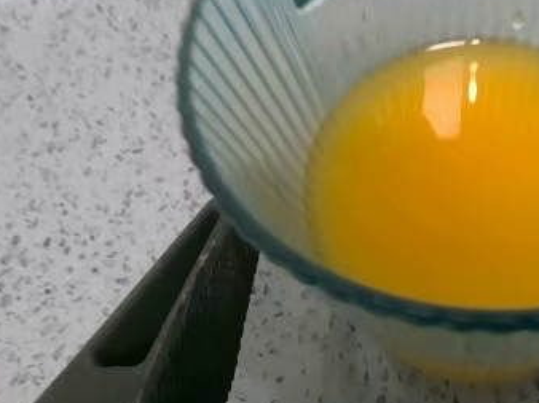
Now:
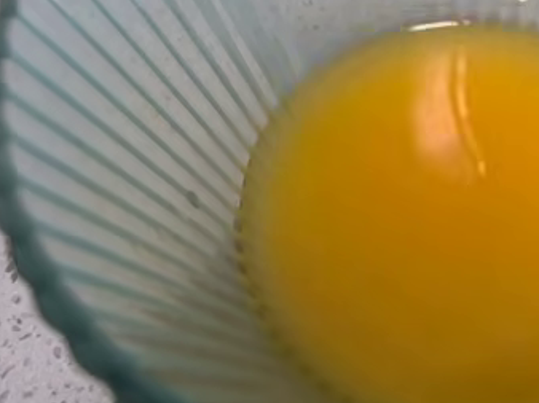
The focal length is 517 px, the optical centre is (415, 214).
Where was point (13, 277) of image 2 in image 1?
[66, 251]
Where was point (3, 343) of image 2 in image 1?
[60, 305]
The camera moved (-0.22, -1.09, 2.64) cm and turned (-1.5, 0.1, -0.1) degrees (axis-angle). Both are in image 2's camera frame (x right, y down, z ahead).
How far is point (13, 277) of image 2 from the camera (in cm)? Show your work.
In image 1: (66, 251)
Lens distortion: too large to triangulate
Depth by eye ≈ 15.3 cm
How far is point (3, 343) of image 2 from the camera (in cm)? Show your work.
In image 1: (60, 305)
Lens distortion: too large to triangulate
Depth by eye ≈ 14.5 cm
